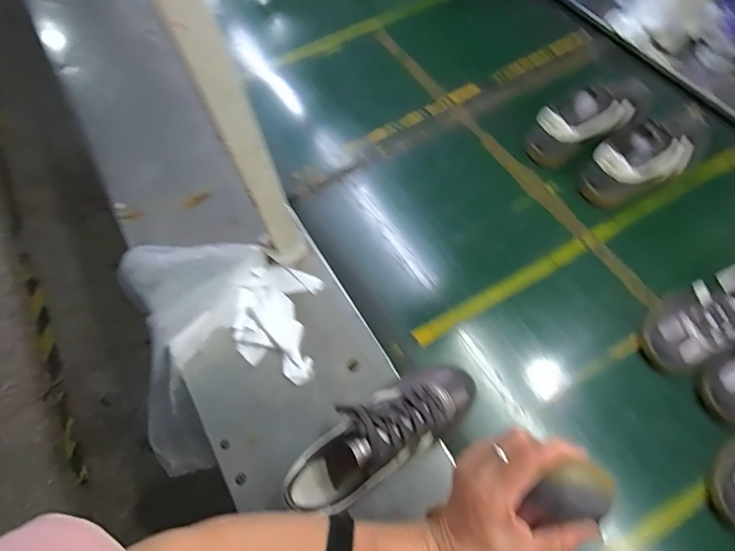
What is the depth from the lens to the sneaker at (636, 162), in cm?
75.5
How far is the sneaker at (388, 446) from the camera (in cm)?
54.2
